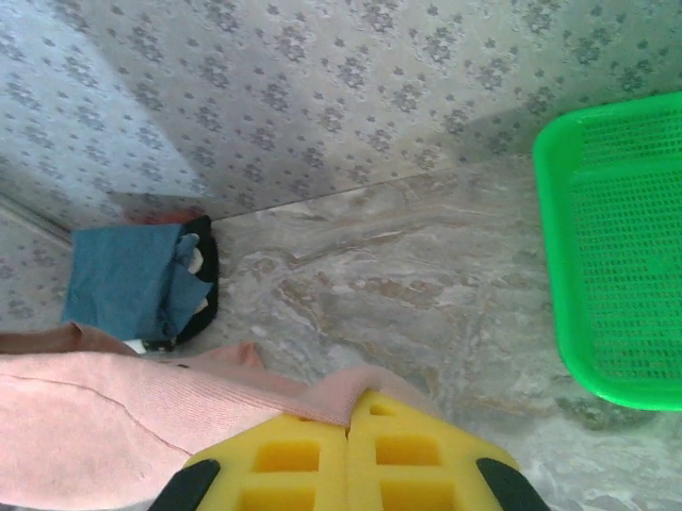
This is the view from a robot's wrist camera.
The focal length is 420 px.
depth check: the point at (17, 94) vs the point at (348, 386), which is farther
the point at (17, 94)
Taking the point at (312, 26) as the reference, how far behind it is the point at (328, 276) in depth? Write numbers in words.
one hundred ninety-one millimetres
Estimate the real-world distance between the point at (17, 94) and the point at (602, 413). Write numbers in words.
eight hundred seventy-five millimetres
